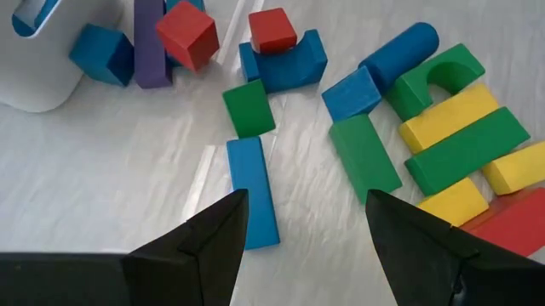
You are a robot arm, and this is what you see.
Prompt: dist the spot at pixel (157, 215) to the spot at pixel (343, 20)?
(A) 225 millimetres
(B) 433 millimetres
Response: (A)

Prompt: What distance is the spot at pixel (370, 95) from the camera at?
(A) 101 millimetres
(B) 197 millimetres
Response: (B)

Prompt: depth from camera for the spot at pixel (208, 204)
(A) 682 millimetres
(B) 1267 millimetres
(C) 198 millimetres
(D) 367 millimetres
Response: (C)

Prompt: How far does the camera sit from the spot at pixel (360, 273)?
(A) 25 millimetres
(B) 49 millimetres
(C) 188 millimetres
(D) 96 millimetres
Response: (C)

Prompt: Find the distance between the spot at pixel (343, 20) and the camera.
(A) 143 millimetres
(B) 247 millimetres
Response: (B)

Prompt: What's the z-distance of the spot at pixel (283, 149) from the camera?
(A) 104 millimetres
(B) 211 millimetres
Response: (B)

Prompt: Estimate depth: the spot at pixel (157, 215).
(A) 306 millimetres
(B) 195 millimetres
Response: (B)

